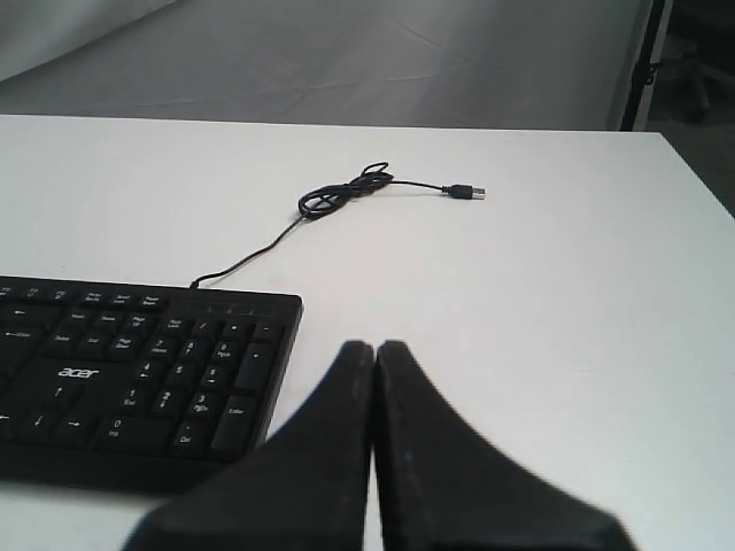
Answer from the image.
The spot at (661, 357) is 0.0cm above the tabletop.
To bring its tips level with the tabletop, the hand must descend 16.5cm.
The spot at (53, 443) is 2.4cm above the tabletop.
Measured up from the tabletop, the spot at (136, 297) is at 2.9cm.
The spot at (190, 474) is 1.9cm above the tabletop.
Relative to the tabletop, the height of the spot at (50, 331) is 2.7cm.
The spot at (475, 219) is 0.0cm above the tabletop.
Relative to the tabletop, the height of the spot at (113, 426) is 2.5cm.
